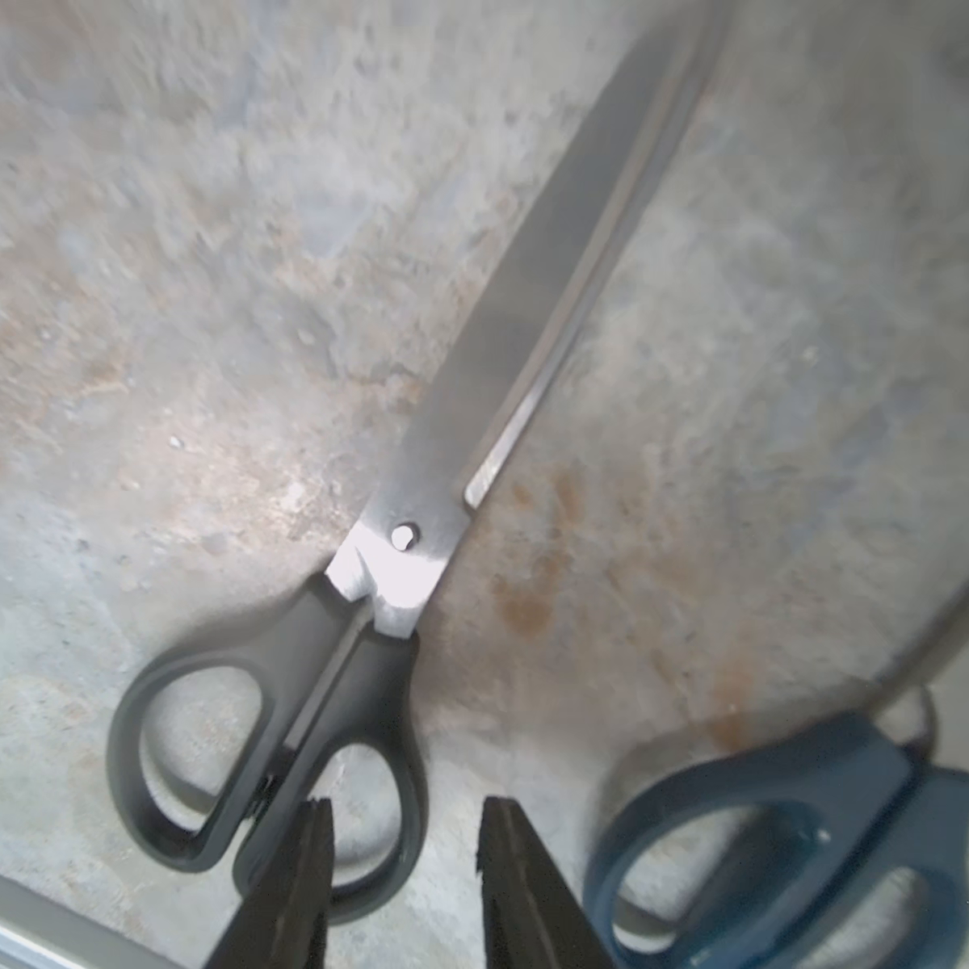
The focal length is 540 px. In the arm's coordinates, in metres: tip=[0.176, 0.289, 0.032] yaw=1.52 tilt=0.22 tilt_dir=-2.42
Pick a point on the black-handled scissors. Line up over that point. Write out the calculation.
Black-handled scissors: at (329, 674)
Spot straight below the gripper: (427, 744)
Gap right in the image ~ -0.019 m
Gap up in the image ~ 0.016 m
Image right, in the arm's axes = (cos(yaw), sin(yaw)) = (cos(1.52), sin(1.52)) = (0.051, 0.999)
Image up, in the arm's axes = (-sin(yaw), cos(yaw)) = (-0.999, 0.051)
Move = gap right * image right + gap up * image up = -0.019 * (0.051, 0.999) + 0.016 * (-0.999, 0.051) = (-0.017, -0.018) m
New position = tip + move = (0.176, 0.289) + (-0.017, -0.018) = (0.159, 0.271) m
Length of the move = sqrt((-0.017)**2 + (-0.018)**2) = 0.025 m
Lined up before moving (within 0.02 m)? 0.025 >= 0.02, so no
